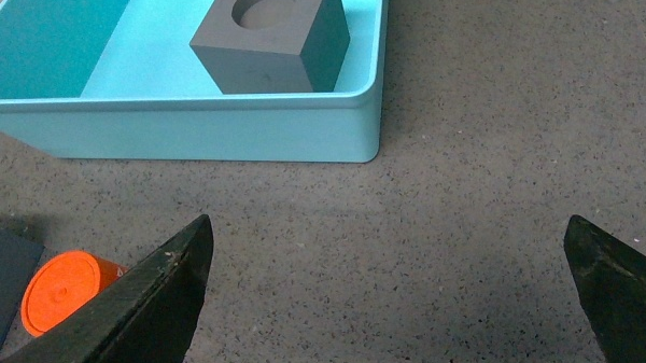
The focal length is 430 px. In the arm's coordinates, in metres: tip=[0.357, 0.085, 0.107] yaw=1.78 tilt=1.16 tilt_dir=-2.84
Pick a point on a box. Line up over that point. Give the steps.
Box: pixel (103, 79)
Going straight down, the gripper lands at: (422, 356)
Gap right in the picture ≈ -0.292 m
Gap up in the picture ≈ 0.249 m
Picture right, in the arm's axes = (cos(yaw), sin(yaw)) = (cos(1.78), sin(1.78)) = (-0.208, 0.978)
Picture up, in the arm's axes = (-sin(yaw), cos(yaw)) = (-0.978, -0.208)
Move = gap right × picture right + gap up × picture up = -0.292 × (-0.208, 0.978) + 0.249 × (-0.978, -0.208) = (-0.183, -0.337) m
Target = tip + move = (0.357, 0.085) + (-0.183, -0.337) = (0.174, -0.252) m
Distance to move = √((-0.183)² + (-0.337)²) = 0.383 m
Lined up before the move (within 0.02 m)? 0.383 ≥ 0.02, so no
